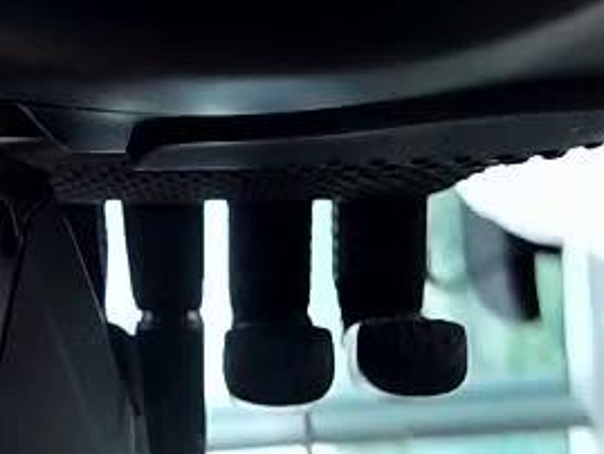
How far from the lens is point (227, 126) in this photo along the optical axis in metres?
0.064

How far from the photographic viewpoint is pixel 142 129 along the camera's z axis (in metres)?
0.062

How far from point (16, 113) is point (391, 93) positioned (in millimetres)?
32

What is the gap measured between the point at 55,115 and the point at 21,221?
1.2 centimetres

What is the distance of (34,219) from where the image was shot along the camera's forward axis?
6.5 centimetres

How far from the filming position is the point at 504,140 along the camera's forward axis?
7.0 centimetres

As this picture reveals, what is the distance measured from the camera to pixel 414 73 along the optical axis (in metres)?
0.056

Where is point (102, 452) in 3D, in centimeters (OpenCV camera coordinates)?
(-2.4, 2.7, 7.8)

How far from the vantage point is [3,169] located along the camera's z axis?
0.061 metres

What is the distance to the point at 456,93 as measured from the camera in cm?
6.2

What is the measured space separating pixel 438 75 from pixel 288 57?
0.040 feet

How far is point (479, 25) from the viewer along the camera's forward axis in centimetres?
5.5

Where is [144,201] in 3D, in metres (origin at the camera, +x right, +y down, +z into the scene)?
(-0.020, -0.003, 0.088)

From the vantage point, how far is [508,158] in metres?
0.080

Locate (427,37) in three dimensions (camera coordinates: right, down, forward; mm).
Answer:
(9, -14, 54)

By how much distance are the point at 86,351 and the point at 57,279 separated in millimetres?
11
